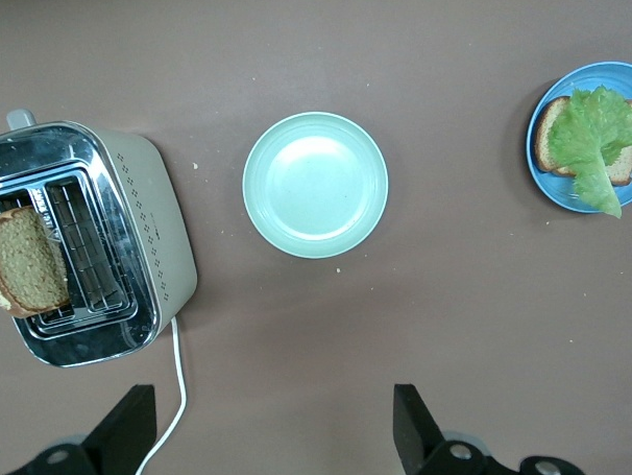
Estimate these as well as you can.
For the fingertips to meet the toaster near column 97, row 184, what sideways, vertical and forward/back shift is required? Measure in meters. 0.190m to the left, 0.097m up and 0.238m forward, gripper frame.
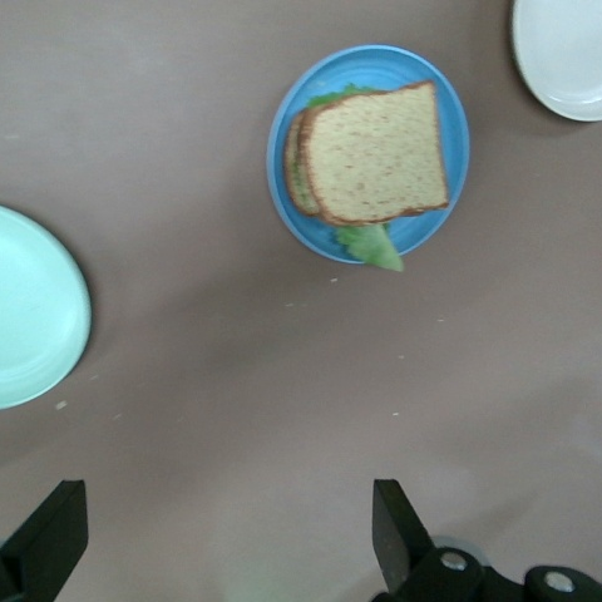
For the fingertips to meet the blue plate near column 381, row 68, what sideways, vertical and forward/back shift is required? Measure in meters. 0.123m to the right, 0.261m up and 0.317m forward, gripper frame.
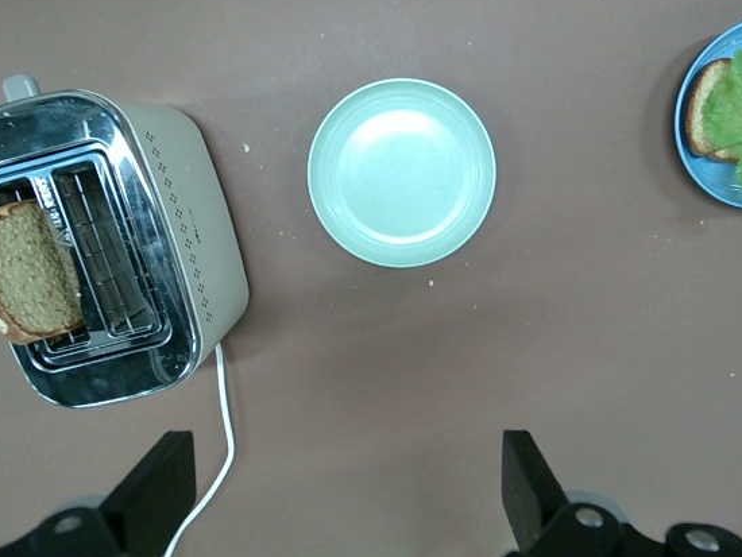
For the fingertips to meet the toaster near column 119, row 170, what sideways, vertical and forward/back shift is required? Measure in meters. 0.190m to the left, 0.098m up and 0.238m forward, gripper frame.
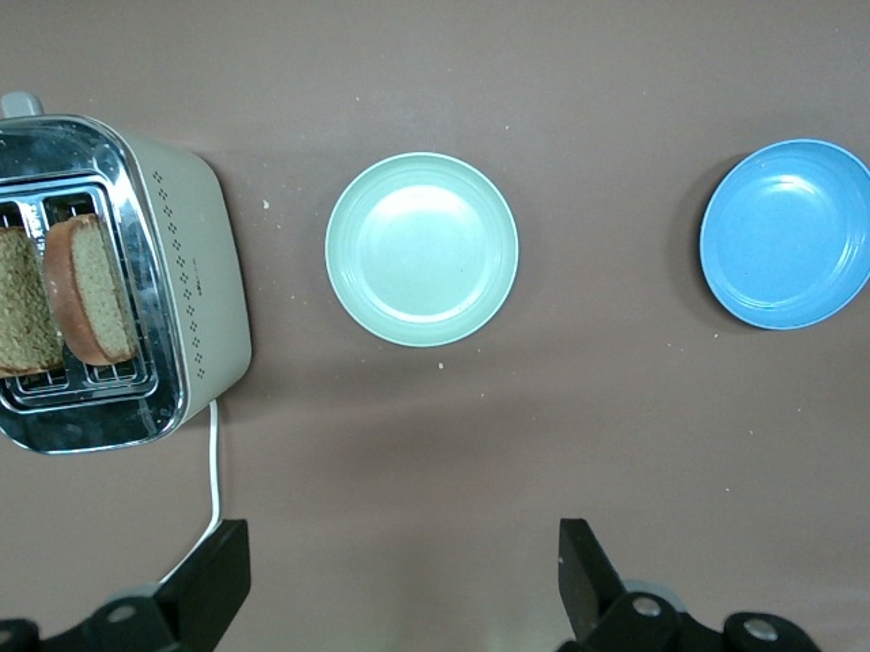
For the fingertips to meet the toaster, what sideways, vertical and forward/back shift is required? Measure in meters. 0.249m to the left, 0.160m up and 0.215m forward, gripper frame.
